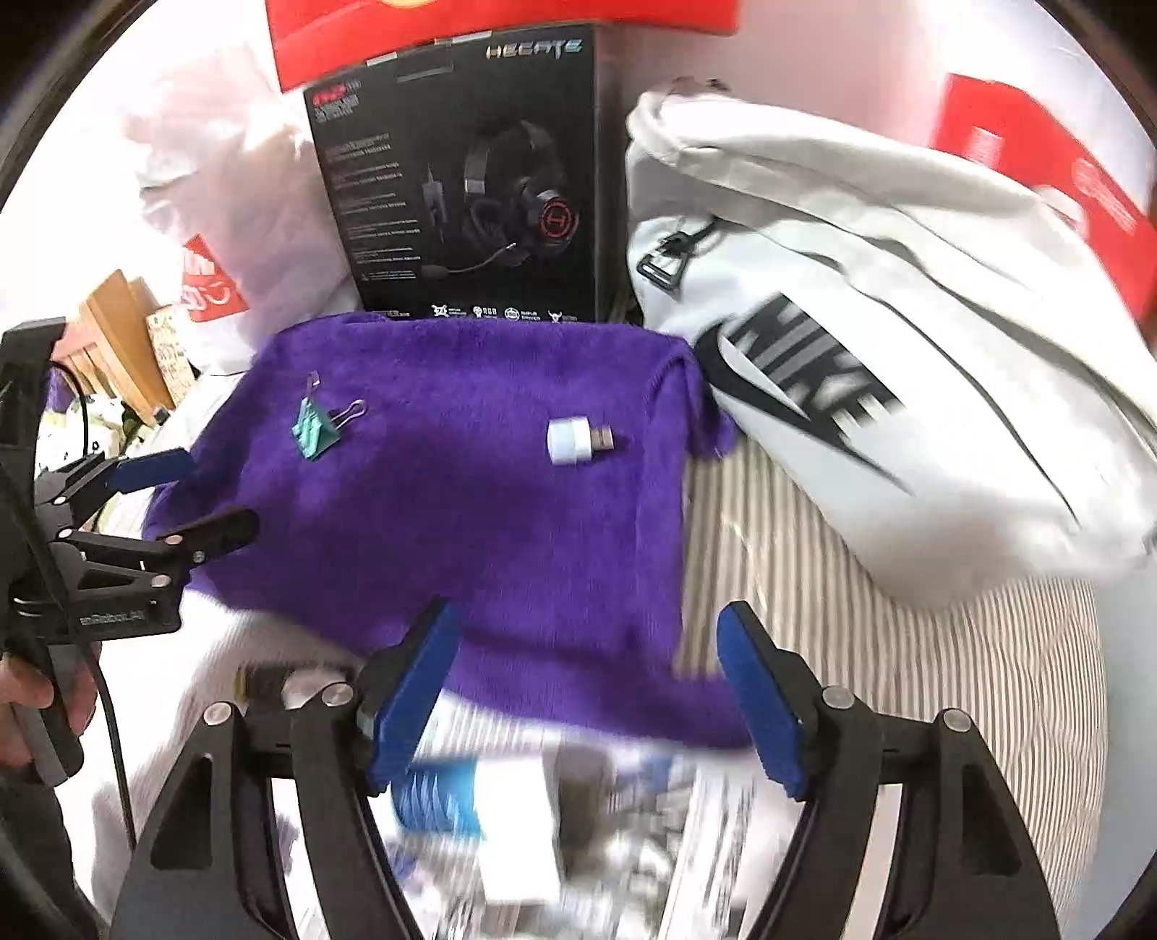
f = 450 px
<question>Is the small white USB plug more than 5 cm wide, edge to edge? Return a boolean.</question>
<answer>false</answer>
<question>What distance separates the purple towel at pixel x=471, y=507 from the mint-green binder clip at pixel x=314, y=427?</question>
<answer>12.8 cm</answer>
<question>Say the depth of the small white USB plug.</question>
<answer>23.6 cm</answer>
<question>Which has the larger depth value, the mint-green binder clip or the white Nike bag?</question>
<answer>the mint-green binder clip</answer>
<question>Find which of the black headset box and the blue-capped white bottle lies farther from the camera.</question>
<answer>the black headset box</answer>
